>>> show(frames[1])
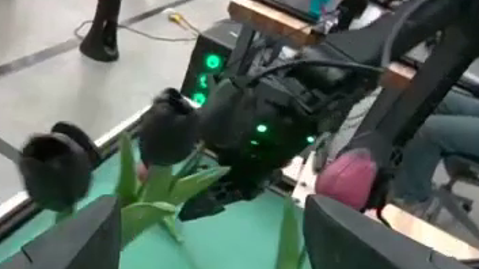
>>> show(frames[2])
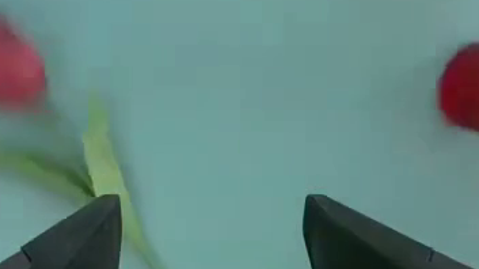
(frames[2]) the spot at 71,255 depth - 6.8 centimeters.
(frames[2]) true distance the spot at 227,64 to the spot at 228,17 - 2.7 centimeters.
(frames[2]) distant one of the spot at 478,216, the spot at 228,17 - The spot at 478,216.
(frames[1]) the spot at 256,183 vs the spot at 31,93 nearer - The spot at 256,183.
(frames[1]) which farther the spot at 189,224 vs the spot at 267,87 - The spot at 189,224.
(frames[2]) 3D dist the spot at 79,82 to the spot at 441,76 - 23.2 centimeters.
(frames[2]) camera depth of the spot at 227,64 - 25.7 centimeters.
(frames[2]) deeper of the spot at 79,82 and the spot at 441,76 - The spot at 441,76.
